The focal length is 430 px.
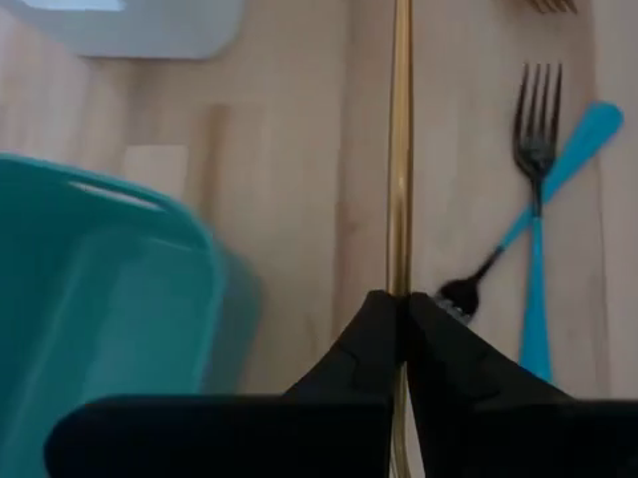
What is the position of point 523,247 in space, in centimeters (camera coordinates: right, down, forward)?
(10.5, 0.4, 21.2)

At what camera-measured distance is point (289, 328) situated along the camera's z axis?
0.233 metres

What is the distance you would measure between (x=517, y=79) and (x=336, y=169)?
0.112 metres

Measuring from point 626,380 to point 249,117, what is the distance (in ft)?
0.804

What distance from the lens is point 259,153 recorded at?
0.837 feet

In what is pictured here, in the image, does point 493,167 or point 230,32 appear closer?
point 493,167

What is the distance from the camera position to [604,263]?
0.201m

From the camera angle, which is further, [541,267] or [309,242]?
[309,242]

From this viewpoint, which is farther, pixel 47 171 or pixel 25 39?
pixel 25 39

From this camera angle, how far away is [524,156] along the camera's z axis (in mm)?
218

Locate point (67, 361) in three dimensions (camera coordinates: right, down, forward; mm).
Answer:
(-141, 69, 256)

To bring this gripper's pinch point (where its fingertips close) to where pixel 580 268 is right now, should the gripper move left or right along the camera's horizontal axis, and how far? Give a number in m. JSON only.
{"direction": "right", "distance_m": 0.110}

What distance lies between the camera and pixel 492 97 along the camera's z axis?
229mm

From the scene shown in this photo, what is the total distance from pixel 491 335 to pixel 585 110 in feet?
0.428

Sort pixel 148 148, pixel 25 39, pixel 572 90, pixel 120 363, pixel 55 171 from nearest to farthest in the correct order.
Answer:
pixel 55 171 < pixel 572 90 < pixel 120 363 < pixel 148 148 < pixel 25 39

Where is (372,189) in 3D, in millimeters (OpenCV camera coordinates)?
(30, -27, 236)

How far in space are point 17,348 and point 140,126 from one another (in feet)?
0.465

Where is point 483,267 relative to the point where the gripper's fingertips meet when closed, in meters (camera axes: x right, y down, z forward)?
(0.063, -0.005, 0.106)

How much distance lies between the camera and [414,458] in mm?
207

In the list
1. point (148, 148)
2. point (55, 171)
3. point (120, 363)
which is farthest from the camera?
point (148, 148)

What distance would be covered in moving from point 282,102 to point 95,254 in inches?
5.53

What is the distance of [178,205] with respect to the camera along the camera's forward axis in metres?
0.168

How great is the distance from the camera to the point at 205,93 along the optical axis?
0.271m

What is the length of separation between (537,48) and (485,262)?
12.5cm

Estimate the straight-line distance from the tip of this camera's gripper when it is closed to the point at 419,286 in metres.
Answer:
0.118

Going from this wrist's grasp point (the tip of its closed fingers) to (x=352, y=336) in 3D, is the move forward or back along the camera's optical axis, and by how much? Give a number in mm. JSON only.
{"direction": "back", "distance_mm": 29}

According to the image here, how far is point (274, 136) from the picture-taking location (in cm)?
25.5
